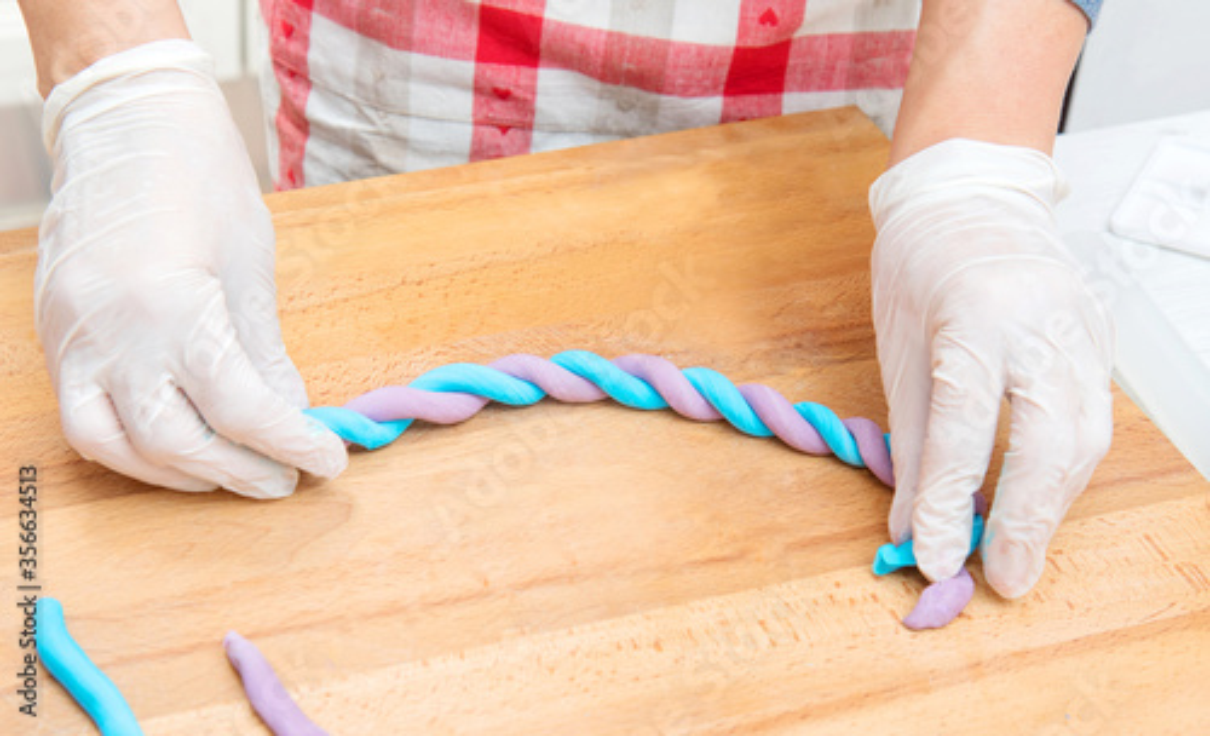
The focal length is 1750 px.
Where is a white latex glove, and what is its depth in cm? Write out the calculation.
Location: (165, 284)
Edge pixels: (112, 56), (214, 487)
Apparent size = √((214 − 112)² + (487 − 56)²) = 443 px
Physical size ≈ 16.6 cm
Depth = focal length × physical size / apparent size = 1750 × 16.6 / 443 = 65.6 cm
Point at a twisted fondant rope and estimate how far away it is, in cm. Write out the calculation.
Location: (608, 386)
Edge pixels: (308, 410), (879, 429)
Apparent size = √((879 − 308)² + (429 − 410)²) = 571 px
Physical size ≈ 22.8 cm
Depth = focal length × physical size / apparent size = 1750 × 22.8 / 571 = 69.9 cm
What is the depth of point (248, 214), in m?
0.685
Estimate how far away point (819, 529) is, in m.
0.672
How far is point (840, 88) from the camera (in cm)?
85.0
